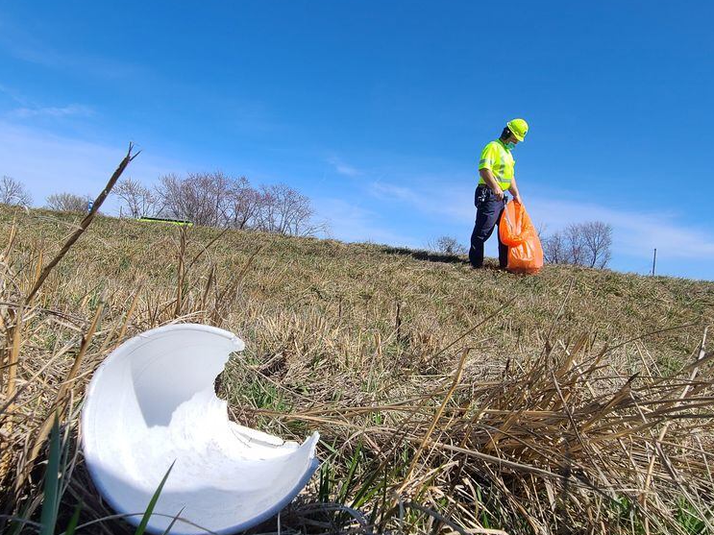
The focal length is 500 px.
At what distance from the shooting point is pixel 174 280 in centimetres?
365

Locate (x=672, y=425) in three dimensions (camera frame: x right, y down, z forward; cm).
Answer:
(88, 45, 150)

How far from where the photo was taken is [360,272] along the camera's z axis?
5903mm

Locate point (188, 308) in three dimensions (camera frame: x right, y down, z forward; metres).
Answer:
(-0.64, 0.16, 1.86)

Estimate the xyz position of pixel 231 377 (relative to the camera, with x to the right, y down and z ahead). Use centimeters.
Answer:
(-46, 40, 180)

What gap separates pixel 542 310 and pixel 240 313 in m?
3.23

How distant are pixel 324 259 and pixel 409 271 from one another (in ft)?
3.74

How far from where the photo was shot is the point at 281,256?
6.55m

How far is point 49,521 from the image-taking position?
0.63 m

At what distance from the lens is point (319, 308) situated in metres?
3.37

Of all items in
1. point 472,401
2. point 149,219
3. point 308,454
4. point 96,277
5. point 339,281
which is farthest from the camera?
point 149,219

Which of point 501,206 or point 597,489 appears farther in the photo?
point 501,206

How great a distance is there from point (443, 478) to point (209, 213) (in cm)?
3374

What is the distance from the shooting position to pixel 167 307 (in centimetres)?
180

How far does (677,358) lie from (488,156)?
15.2 feet

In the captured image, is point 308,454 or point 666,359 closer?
point 308,454

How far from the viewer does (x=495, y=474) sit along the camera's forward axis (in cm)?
130

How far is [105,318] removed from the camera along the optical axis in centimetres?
188

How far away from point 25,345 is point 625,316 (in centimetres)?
519

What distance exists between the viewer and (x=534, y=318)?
4293 mm

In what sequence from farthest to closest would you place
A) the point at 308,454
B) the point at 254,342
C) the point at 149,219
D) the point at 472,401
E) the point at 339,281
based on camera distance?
1. the point at 149,219
2. the point at 339,281
3. the point at 254,342
4. the point at 472,401
5. the point at 308,454

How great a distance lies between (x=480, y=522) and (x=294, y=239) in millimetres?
7792

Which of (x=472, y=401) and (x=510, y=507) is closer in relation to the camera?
(x=510, y=507)
